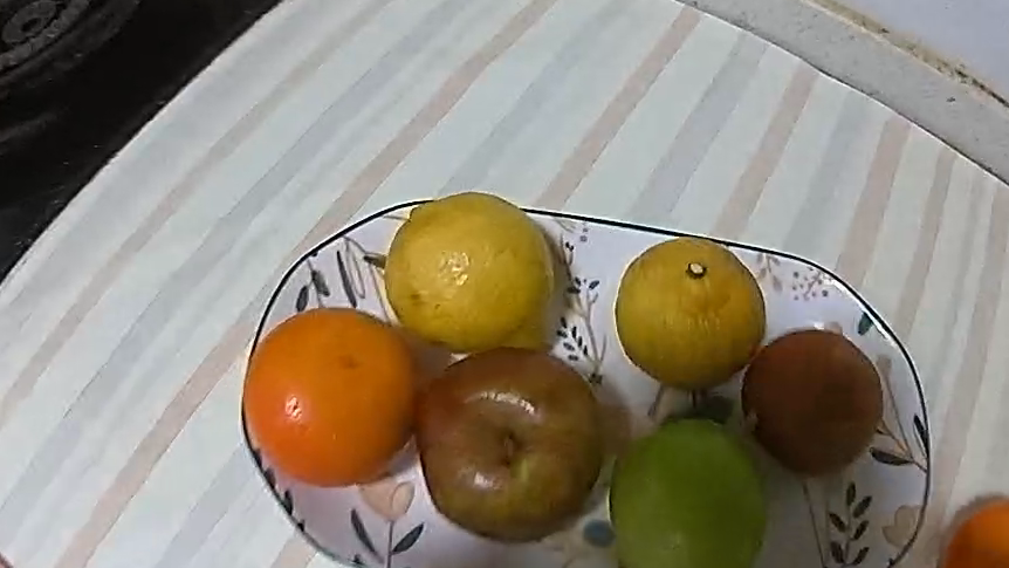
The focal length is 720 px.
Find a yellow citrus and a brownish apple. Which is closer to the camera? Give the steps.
Yellow citrus: pixel (692, 312), depth ~ 24.5 cm
Brownish apple: pixel (510, 458), depth ~ 22.1 cm
Depths: 22.1 < 24.5
Closer: brownish apple
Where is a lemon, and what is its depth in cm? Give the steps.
Location: (469, 288)
Edges: (383, 278), (562, 268)
Size in the image = sqrt((562 - 383)**2 + (278 - 268)**2) = 179 px
True size ~ 6.6 cm
Depth = focal length * true size / size in the image = 720 * 6.6 / 179 = 26.5 cm
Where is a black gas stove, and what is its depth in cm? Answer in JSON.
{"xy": [1, 42], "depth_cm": 37.9}
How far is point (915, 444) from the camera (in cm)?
25.7
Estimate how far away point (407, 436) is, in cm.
24.9
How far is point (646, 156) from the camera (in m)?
0.346
